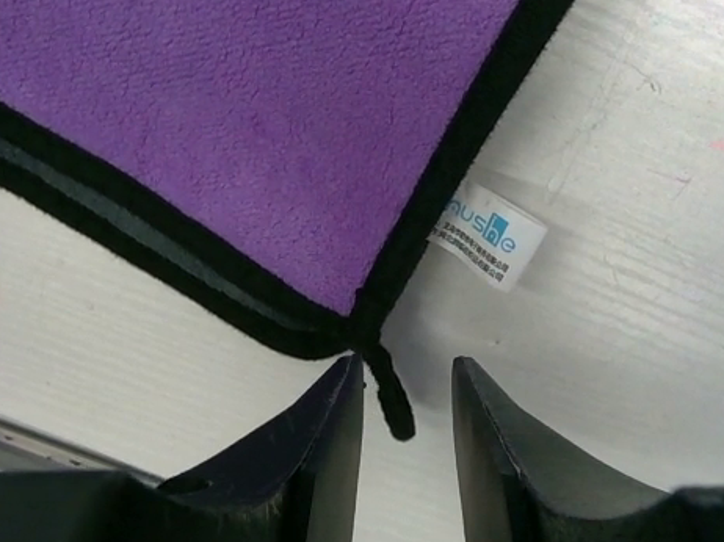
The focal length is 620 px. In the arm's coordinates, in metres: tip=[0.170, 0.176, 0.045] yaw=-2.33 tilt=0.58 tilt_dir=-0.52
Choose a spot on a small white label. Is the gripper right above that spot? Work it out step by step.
Small white label: pixel (495, 237)
Going straight down, the gripper lands at: (427, 317)
Gap right in the picture ≈ 0.019 m
Gap up in the picture ≈ 0.026 m
Picture right, in the arm's axes = (cos(yaw), sin(yaw)) = (cos(-2.33), sin(-2.33)) = (-0.688, -0.725)
Picture up, in the arm's axes = (-sin(yaw), cos(yaw)) = (0.725, -0.688)
Move = gap right × picture right + gap up × picture up = 0.019 × (-0.688, -0.725) + 0.026 × (0.725, -0.688) = (0.006, -0.032) m
Target = tip + move = (0.170, 0.176) + (0.006, -0.032) = (0.176, 0.144) m
Distance to move = √(0.006² + (-0.032)²) = 0.033 m
Lined up (within 0.02 m)? 0.033 ≥ 0.02, so no
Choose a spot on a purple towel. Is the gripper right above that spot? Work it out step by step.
Purple towel: pixel (254, 99)
Going straight down, the gripper lands at: (427, 317)
Gap right in the picture ≈ -0.046 m
Gap up in the picture ≈ 0.063 m
Picture right, in the arm's axes = (cos(yaw), sin(yaw)) = (cos(-2.33), sin(-2.33)) = (-0.688, -0.725)
Picture up, in the arm's axes = (-sin(yaw), cos(yaw)) = (0.725, -0.688)
Move = gap right × picture right + gap up × picture up = -0.046 × (-0.688, -0.725) + 0.063 × (0.725, -0.688) = (0.077, -0.010) m
Target = tip + move = (0.170, 0.176) + (0.077, -0.010) = (0.247, 0.166) m
Distance to move = √(0.077² + (-0.010)²) = 0.078 m
Lined up (within 0.02 m)? 0.078 ≥ 0.02, so no
